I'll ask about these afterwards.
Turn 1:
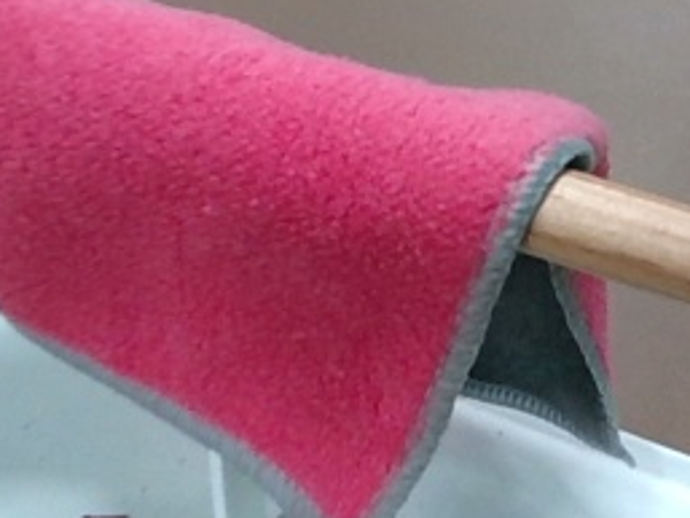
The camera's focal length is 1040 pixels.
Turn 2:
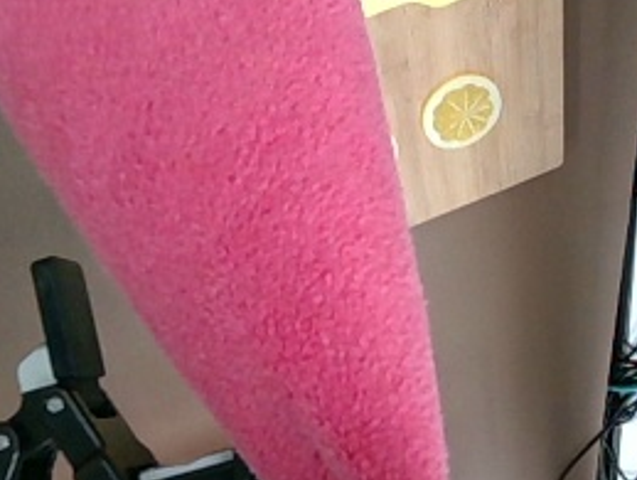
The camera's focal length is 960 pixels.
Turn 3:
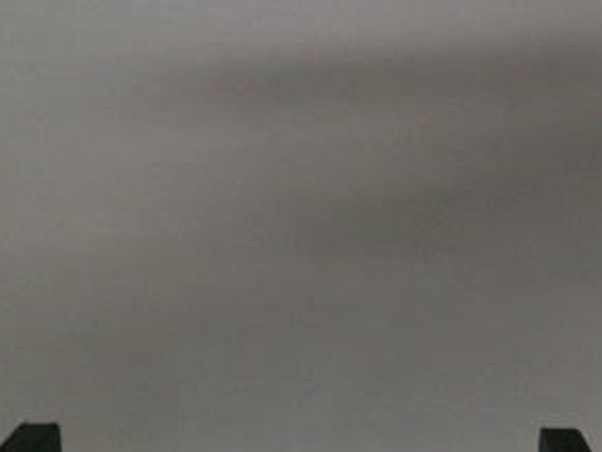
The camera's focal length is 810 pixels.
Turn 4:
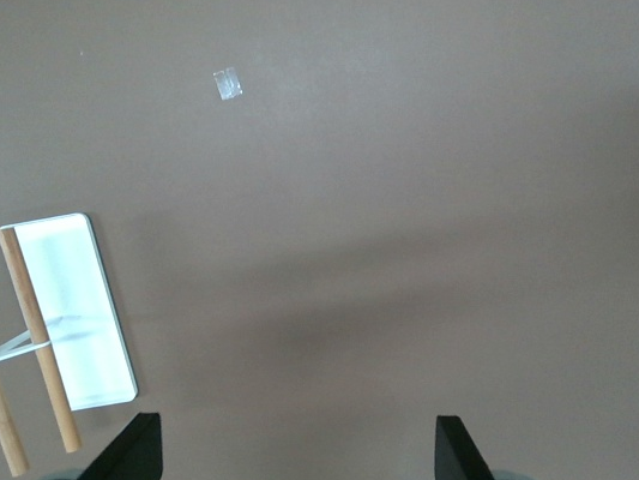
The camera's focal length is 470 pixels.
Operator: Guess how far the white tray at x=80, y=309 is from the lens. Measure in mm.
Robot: Roughly 562 mm.
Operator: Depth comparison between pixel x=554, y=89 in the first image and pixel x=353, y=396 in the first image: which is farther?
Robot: I'd go with pixel x=554, y=89 in the first image.
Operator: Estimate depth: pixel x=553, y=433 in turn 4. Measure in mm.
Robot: That's 581 mm.
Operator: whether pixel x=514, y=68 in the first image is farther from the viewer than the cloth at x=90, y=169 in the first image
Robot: Yes
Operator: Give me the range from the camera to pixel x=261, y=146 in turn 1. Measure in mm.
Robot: About 173 mm.
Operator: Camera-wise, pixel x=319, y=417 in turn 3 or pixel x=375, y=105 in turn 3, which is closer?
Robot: Pixel x=375, y=105 in turn 3 is closest.
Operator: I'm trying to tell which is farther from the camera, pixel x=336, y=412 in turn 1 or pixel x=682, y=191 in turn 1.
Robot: pixel x=682, y=191 in turn 1
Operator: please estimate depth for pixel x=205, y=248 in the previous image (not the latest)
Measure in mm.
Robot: Its depth is about 514 mm.
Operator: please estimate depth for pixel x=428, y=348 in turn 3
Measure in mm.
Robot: The camera is 537 mm from pixel x=428, y=348 in turn 3.
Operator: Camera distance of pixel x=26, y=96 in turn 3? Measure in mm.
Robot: Looks like 481 mm.
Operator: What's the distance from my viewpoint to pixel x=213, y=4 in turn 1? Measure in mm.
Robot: It's about 505 mm away.
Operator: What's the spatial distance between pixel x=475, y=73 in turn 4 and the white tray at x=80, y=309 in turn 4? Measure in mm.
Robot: Somewhere around 532 mm.
